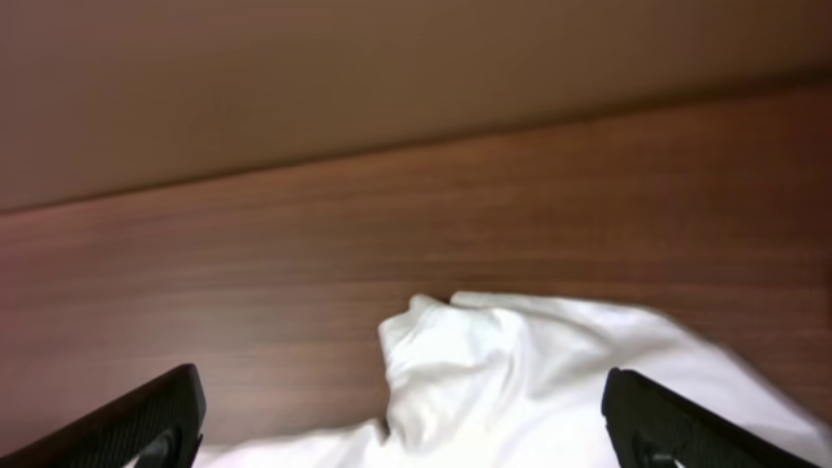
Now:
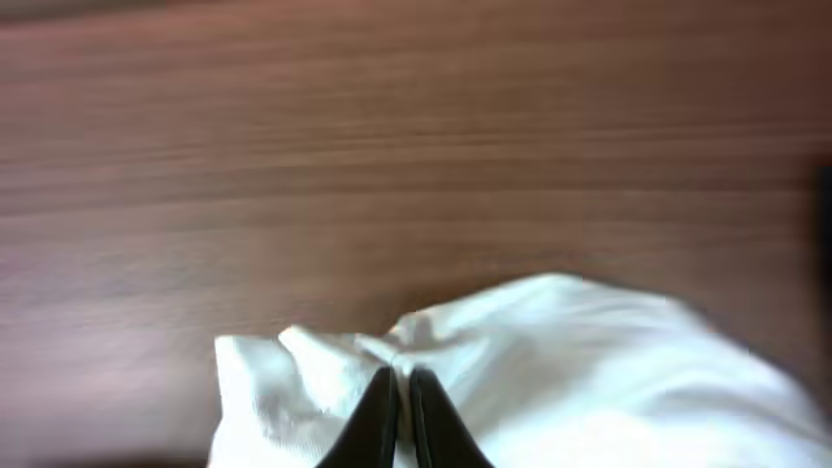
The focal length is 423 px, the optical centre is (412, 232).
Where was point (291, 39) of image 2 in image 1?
[429, 174]
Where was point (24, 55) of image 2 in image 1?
[267, 187]
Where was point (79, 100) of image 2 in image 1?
[297, 215]
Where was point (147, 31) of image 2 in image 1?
[338, 170]
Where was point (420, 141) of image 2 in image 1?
[518, 244]
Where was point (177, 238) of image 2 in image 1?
[354, 306]
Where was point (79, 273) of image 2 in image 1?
[294, 326]
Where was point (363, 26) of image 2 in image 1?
[478, 164]
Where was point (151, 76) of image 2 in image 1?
[339, 199]
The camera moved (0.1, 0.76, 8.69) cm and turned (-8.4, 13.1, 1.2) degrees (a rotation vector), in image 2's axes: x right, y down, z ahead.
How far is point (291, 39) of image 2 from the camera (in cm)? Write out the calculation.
Same point in image 1: (429, 174)
Lens distortion: small
With the camera's turn undone = (429, 174) rotated by (8.4, -13.1, -1.2) degrees = (328, 108)
Disparity in y = 108 − 39 = 69 px
Pixels from centre = 108 − 232 = -124 px
Depth = (focal length × move down − pixels from centre × move ahead) / disparity = (423 × 0.76 − (-124) × 8.69) / 69 = (321.48 − (-1077.56)) / 69 = 1399.04 / 69 = 20.3 cm
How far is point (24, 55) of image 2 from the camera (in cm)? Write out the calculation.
Same point in image 1: (267, 187)
Lens distortion: small
With the camera's turn undone = (267, 187) rotated by (8.4, -13.1, -1.2) degrees = (139, 118)
Disparity in x = 139 − 24 = 115 px
Pixels from centre = 139 − 412 = -273 px
Depth = (focal length × move right − pixels from centre × move ahead) / disparity = (423 × 0.1 − (-273) × 8.69) / 115 = (42.3 − (-2372.37)) / 115 = 2414.67 / 115 = 21.0 cm
